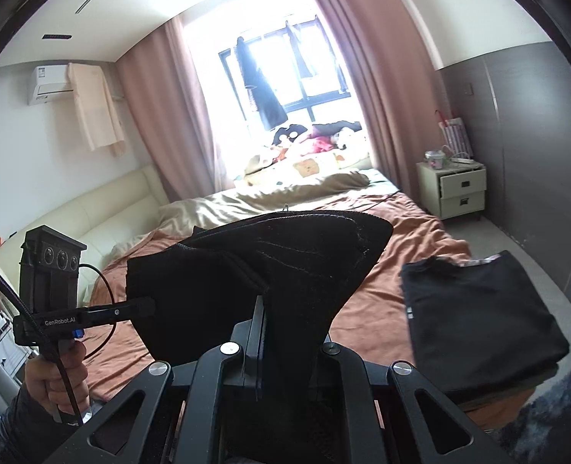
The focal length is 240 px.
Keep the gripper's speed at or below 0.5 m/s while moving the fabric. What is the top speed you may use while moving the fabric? The top speed is 0.5 m/s.
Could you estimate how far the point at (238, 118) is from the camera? 201 cm
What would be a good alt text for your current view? A hand-held gripper holds a piece of black fabric in front of a bed in a bright bedroom.
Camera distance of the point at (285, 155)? 200 cm
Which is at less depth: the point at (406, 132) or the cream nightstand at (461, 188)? The cream nightstand at (461, 188)
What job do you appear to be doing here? Handling dark cloth by a bed
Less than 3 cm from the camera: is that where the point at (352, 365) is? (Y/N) N
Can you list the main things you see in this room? I see a bed with a patterned cover, dark cloth, a nightstand, pink curtains, a window with clothes hanging by it, and a wall-mounted air conditioner.
